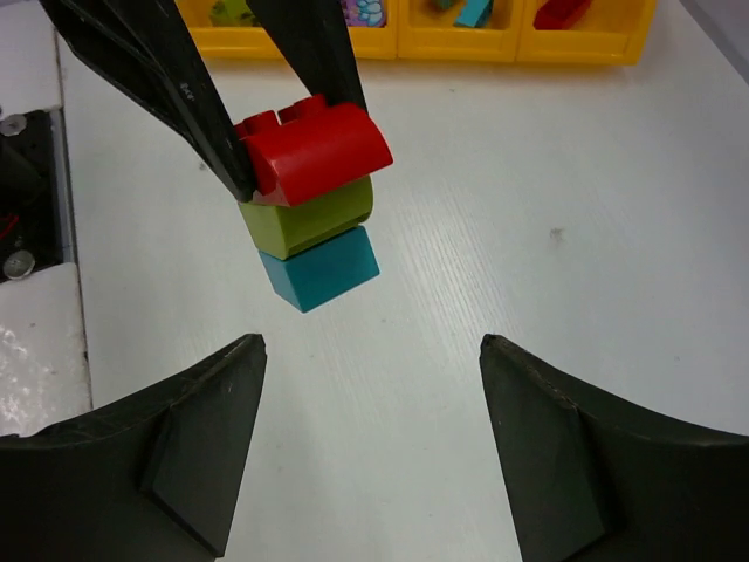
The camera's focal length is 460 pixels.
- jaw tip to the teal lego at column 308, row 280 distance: 2.9 centimeters.
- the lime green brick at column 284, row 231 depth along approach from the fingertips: 1.5 centimeters.
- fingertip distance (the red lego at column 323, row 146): 6.4 centimeters.
